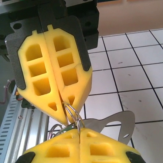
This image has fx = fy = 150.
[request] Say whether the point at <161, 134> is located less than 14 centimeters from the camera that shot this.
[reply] No.
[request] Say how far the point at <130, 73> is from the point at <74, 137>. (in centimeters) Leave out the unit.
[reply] 43.0
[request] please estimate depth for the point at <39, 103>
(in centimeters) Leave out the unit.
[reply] 9.3
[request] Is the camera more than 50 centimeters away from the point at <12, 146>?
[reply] No.
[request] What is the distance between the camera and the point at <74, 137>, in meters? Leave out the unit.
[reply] 0.076
